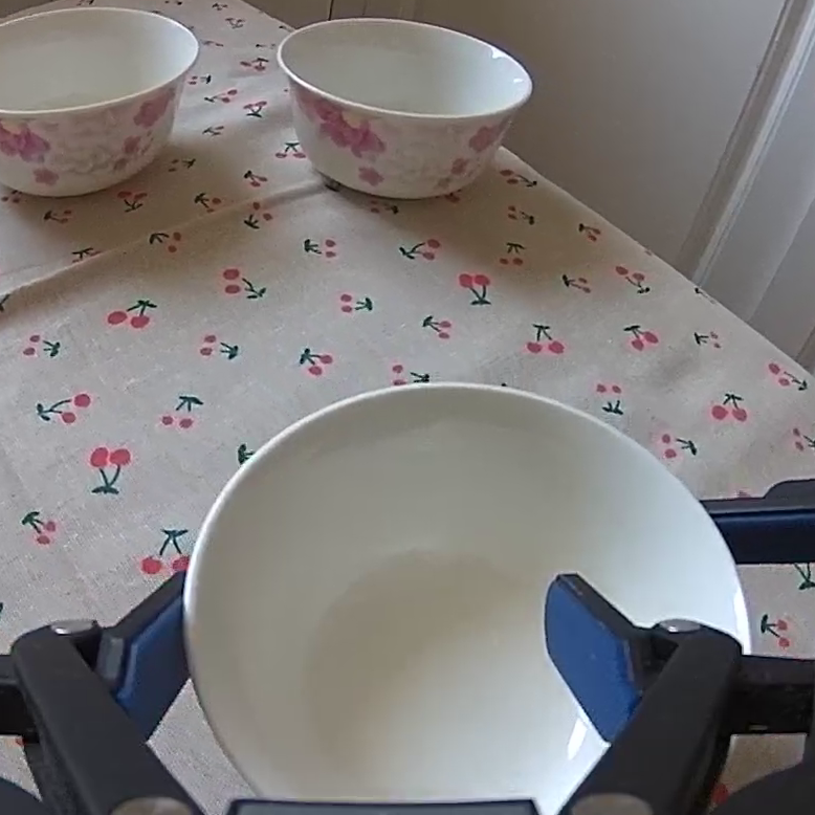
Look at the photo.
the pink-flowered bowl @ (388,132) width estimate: 3.5 inches
